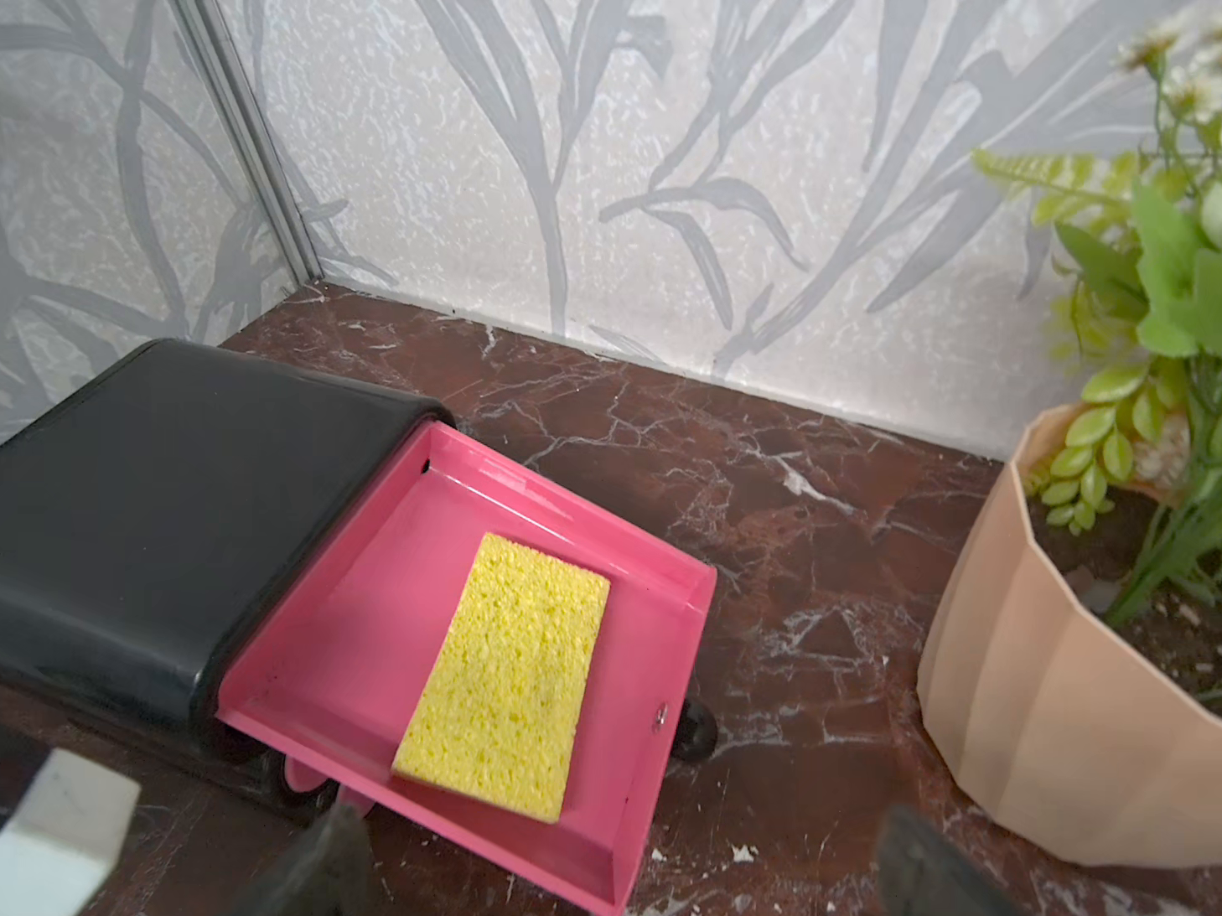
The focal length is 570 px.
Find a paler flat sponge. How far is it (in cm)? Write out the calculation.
Pixel: (504, 687)
Opposite edges: (440, 652), (583, 700)
Apparent size = √((583 - 440)² + (700 - 652)²) = 151 px
Physical size ≈ 7.4 cm
Depth = focal length × physical size / apparent size = 570 × 7.4 / 151 = 27.9 cm
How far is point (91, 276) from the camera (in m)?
0.591
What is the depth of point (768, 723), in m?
0.382
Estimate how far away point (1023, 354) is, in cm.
50.2
